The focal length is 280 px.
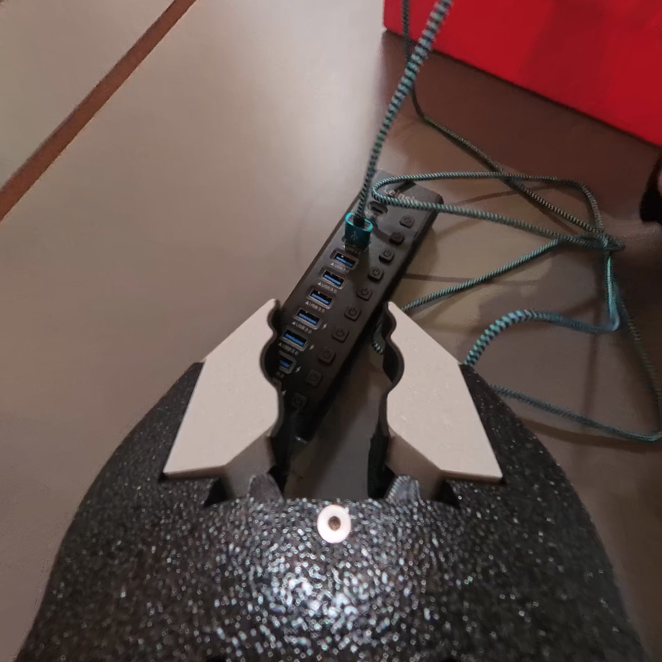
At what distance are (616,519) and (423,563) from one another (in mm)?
174

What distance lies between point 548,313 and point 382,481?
5.62 inches

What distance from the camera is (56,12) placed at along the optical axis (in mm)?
268

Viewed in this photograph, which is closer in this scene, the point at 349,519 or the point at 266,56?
the point at 349,519

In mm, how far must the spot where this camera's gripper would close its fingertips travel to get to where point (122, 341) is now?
132

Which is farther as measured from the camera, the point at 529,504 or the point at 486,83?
the point at 486,83

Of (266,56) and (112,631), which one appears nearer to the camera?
(112,631)

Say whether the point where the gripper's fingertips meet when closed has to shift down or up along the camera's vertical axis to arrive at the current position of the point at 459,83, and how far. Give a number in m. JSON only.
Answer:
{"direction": "up", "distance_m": 0.194}

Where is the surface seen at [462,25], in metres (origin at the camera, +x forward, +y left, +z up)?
(0.220, -0.104, 0.242)

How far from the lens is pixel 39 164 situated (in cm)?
21.3

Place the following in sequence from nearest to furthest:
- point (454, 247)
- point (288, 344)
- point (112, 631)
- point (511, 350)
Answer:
point (112, 631), point (288, 344), point (511, 350), point (454, 247)

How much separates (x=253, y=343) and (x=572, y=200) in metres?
0.24

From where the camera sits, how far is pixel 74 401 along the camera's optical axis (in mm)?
161

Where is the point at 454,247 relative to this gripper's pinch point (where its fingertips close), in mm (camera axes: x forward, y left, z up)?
(37, -84, 42)

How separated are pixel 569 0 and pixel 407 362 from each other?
269 mm

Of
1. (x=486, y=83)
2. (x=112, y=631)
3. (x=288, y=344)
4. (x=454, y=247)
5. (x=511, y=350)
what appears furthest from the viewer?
(x=486, y=83)

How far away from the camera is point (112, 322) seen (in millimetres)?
175

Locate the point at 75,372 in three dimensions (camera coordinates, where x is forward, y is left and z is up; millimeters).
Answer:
(166, 153, -25)

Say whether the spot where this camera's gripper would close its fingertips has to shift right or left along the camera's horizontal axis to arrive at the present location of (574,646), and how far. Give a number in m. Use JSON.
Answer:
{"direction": "right", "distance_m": 0.033}

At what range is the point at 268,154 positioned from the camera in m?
0.21

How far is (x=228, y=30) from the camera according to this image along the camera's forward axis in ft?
0.85

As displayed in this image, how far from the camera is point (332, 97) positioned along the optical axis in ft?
0.76

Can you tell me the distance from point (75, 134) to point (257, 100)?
0.15 m

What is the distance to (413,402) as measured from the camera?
7.8 centimetres

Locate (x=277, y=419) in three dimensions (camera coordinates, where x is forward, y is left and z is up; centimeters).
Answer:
(7.3, 1.4, -2.3)

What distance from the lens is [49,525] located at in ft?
0.47

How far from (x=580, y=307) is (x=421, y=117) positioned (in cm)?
18.5
